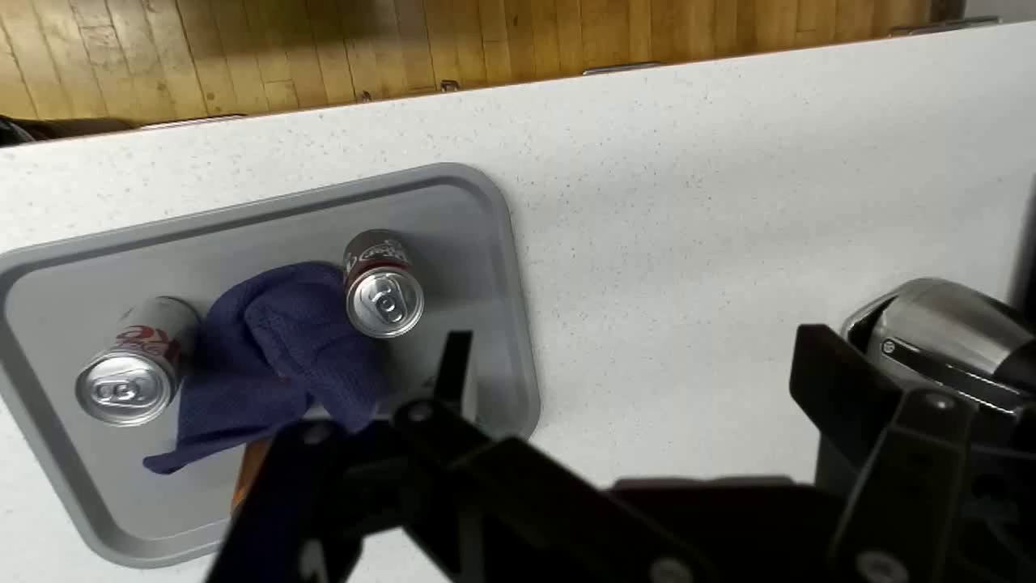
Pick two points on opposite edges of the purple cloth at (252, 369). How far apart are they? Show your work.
Actual span ≈ 13.1 cm
Opposite edges: (234, 287), (267, 436)
Span in the image = √((267 − 234)² + (436 − 287)²) = 153 px
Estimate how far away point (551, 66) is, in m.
1.39
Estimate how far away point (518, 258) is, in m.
0.55
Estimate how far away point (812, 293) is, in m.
0.67
